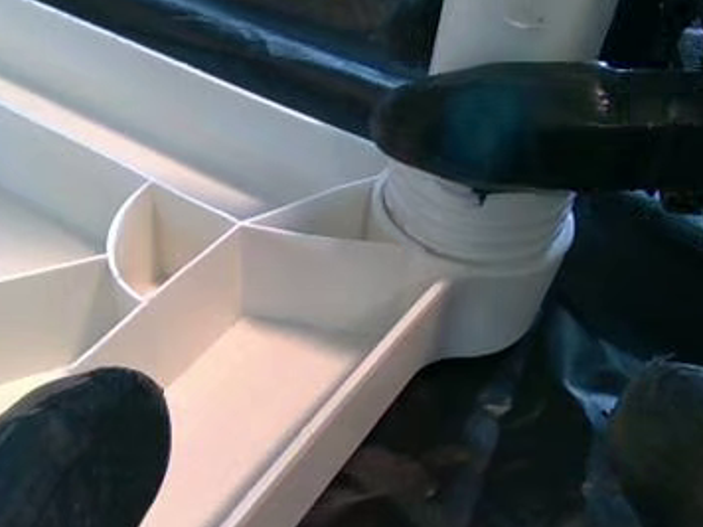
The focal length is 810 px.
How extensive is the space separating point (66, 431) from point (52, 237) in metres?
0.16

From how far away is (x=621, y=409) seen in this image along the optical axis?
0.10 meters

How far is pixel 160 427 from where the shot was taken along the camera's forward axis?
0.320ft

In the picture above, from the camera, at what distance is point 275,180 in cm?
24.4

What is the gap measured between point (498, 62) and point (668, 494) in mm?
110

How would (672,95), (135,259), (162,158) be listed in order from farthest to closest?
1. (162,158)
2. (135,259)
3. (672,95)

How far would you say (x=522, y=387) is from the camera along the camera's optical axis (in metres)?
0.21

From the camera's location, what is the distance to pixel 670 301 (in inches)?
9.38

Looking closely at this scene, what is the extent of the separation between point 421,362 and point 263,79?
140 millimetres

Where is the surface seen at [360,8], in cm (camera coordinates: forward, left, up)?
(33.5, -0.4, 10.2)

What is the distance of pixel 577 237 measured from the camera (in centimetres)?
25.1

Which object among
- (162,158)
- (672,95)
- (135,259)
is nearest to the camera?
(672,95)

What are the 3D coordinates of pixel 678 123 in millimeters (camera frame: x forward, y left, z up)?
(158, -62, 26)

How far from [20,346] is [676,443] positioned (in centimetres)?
14.7

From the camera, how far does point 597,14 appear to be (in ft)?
0.56

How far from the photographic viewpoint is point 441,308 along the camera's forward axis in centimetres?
20.3

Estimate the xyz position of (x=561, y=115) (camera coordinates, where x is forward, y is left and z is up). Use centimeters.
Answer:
(16.1, -4.1, 2.8)

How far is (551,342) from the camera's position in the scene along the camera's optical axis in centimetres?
22.2

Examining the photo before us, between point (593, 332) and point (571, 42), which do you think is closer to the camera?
point (571, 42)

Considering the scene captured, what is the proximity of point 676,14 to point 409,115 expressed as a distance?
65 millimetres

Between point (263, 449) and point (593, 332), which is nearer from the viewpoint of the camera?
point (263, 449)

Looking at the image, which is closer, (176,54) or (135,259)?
(135,259)

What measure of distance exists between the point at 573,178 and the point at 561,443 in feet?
0.23
